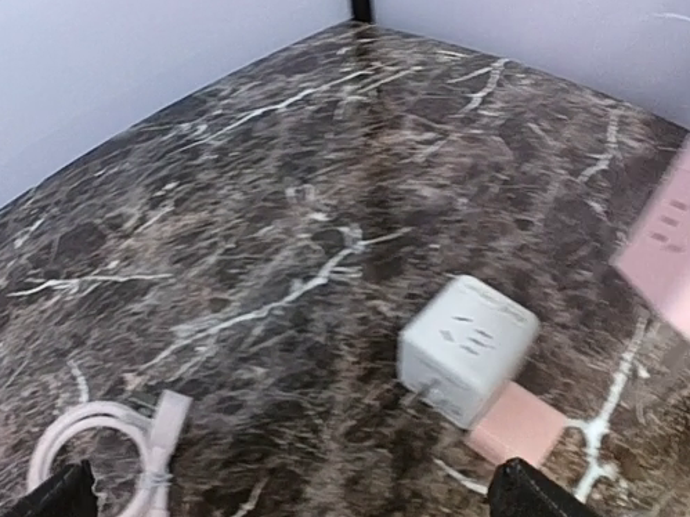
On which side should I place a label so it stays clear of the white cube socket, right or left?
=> Left
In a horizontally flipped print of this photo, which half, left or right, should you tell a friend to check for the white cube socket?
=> Left
